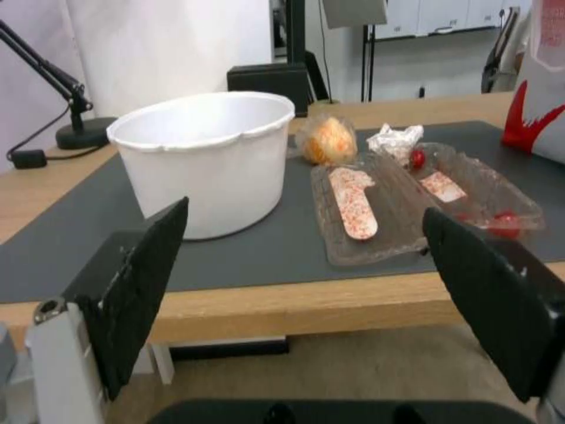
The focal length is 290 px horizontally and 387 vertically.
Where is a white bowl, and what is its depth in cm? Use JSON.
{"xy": [212, 148], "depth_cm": 26.8}
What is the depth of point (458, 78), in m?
2.946
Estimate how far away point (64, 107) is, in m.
0.800
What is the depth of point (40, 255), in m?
0.320
